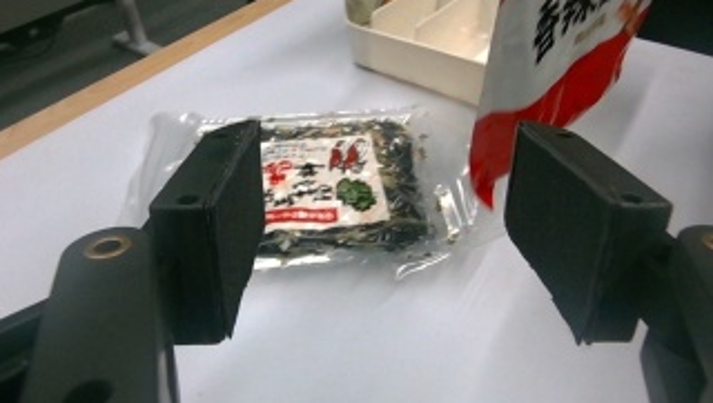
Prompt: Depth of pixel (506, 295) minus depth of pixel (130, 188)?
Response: Roughly -71 millimetres

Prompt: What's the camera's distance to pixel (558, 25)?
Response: Roughly 207 millimetres

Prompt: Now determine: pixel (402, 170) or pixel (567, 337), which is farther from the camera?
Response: Pixel (402, 170)

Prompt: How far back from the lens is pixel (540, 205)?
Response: Roughly 96 millimetres

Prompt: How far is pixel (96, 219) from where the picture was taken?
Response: Roughly 353 millimetres

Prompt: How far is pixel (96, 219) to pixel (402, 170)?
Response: Roughly 227 millimetres

